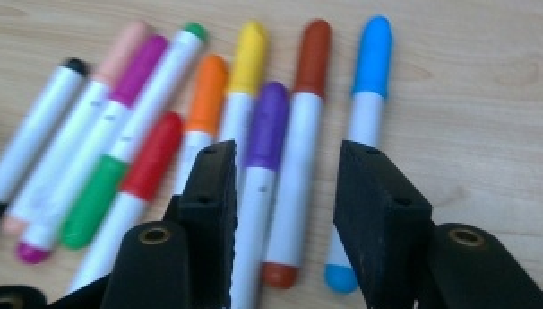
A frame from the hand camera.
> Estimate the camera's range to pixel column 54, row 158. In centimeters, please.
19.2
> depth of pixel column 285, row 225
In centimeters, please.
16.6
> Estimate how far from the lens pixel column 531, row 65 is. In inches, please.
7.7
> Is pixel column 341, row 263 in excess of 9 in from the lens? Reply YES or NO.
NO
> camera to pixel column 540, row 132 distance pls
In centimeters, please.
18.2
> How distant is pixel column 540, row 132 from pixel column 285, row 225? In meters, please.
0.123
